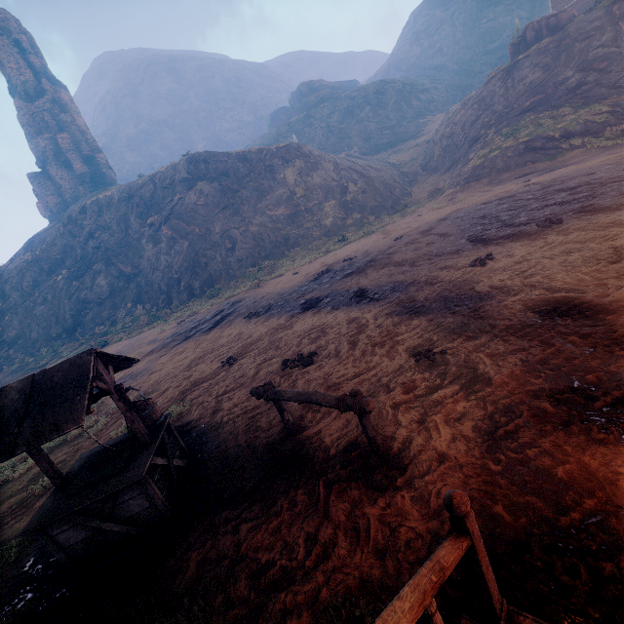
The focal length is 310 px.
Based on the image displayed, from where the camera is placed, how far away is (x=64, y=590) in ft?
12.0

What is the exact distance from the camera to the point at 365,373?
5.41 meters

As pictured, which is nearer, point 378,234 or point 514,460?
point 514,460

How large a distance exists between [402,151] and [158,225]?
3551cm

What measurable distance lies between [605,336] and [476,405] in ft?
6.46

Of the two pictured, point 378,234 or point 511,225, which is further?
point 378,234

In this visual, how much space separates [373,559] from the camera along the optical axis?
2.67 m

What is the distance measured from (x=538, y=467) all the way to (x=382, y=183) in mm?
30359

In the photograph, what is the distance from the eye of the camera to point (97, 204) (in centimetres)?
3569

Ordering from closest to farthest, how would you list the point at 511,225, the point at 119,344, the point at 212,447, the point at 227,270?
1. the point at 212,447
2. the point at 511,225
3. the point at 119,344
4. the point at 227,270

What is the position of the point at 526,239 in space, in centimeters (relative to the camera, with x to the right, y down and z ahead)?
(578, -196, 843)

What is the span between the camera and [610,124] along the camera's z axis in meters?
17.1

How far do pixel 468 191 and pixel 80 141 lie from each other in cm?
5435

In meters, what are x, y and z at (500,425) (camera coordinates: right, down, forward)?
(2.05, 1.24, 3.39)

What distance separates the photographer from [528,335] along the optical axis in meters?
4.62

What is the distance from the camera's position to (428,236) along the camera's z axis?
1338 centimetres

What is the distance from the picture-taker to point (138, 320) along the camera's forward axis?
82.3ft

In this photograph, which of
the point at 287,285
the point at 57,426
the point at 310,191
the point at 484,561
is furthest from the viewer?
the point at 310,191

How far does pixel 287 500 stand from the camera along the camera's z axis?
3.56 m

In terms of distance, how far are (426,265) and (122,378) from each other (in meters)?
11.4

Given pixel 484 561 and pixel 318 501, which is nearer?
pixel 484 561

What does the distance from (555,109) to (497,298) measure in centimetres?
2397

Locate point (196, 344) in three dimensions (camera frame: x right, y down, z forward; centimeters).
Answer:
(-438, 124, 1182)
